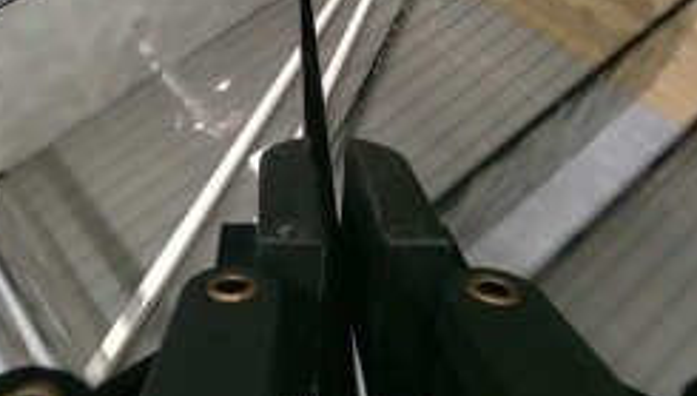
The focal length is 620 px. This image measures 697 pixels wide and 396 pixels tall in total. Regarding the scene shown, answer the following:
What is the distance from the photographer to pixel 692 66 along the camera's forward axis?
281 mm

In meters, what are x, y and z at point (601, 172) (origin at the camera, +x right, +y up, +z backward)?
(0.097, 0.011, -0.254)

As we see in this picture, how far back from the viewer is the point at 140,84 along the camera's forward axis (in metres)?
0.271

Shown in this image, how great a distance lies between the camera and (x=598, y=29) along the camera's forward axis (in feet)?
0.924

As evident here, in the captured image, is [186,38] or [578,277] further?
[186,38]

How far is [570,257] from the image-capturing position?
238mm

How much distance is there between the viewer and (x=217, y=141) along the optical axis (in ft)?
0.848

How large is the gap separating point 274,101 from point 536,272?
124mm

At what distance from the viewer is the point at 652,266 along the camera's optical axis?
0.778 feet

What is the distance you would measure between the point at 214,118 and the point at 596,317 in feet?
0.538

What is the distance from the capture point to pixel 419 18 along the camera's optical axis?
292 millimetres

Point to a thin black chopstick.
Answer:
(308, 58)

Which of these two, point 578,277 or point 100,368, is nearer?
point 100,368

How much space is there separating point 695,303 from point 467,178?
11.7 cm

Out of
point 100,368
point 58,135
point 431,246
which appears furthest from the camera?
point 58,135

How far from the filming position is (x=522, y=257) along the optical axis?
0.237 meters

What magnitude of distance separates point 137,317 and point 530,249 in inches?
5.73

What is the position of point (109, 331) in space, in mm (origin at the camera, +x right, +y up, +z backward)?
(-87, -49, -219)
